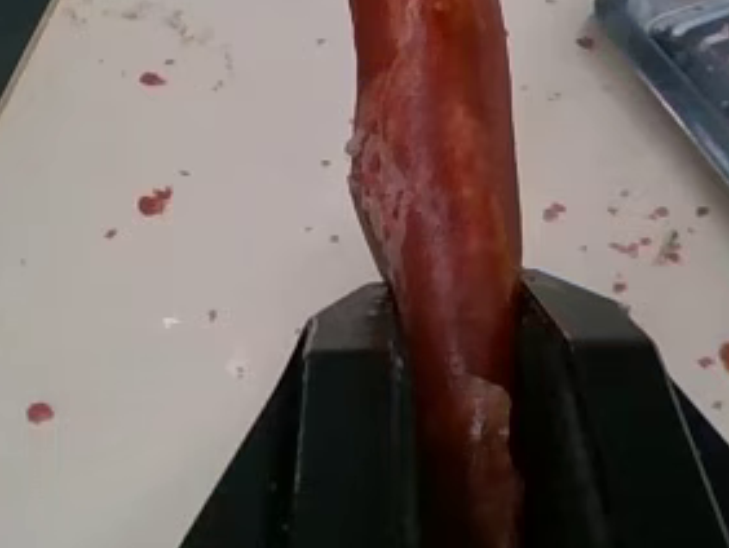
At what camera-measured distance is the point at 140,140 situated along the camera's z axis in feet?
0.733

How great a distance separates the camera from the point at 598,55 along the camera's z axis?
0.222 meters

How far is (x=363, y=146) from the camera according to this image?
9.6 centimetres

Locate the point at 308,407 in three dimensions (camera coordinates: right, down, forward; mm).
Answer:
(-4, 9, 73)

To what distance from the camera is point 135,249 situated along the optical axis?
206 millimetres

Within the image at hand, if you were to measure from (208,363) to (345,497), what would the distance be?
4.98 inches

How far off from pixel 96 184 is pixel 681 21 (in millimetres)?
133

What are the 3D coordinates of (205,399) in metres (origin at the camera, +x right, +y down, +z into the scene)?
(-0.028, 0.022, 0.184)

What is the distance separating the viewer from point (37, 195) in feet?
0.712

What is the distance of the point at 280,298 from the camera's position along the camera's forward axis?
0.640 feet

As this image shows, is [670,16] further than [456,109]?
Yes

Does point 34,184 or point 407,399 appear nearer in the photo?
point 407,399

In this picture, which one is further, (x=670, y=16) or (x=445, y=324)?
(x=670, y=16)

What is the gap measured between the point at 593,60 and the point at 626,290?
61 millimetres

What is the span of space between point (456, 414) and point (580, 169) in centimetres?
13.5

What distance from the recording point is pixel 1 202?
21.7 cm

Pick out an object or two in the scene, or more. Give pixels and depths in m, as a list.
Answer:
- sausage (435,99): 0.091 m

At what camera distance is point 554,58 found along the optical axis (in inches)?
8.78
